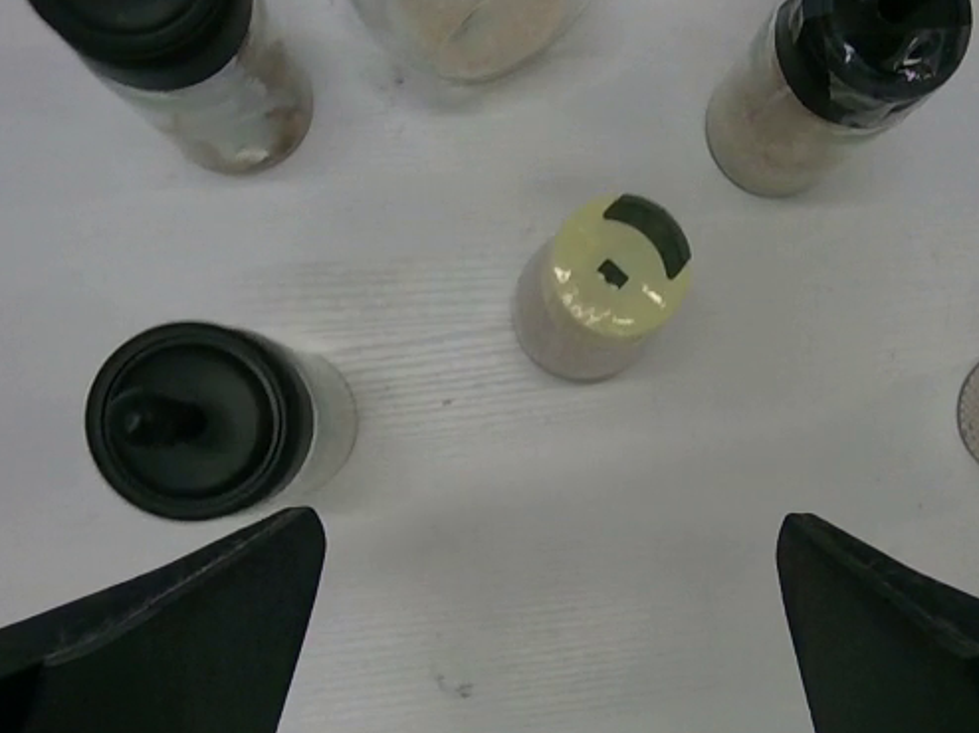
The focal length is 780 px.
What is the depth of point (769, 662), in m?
0.36
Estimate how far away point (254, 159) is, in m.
0.33
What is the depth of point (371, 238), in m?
0.34
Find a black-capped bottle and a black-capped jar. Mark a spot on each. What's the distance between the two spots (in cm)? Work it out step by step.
Black-capped bottle: pixel (870, 30), depth ≈ 25.4 cm
Black-capped jar: pixel (171, 24), depth ≈ 23.0 cm
Difference across the image ≈ 21.9 cm
Depth difference = 25.4 - 23.0 = 2.4 cm
Straight-line distance = √(difference across the image² + depth difference²) = √(21.9² + 2.4²) = 22.0 cm
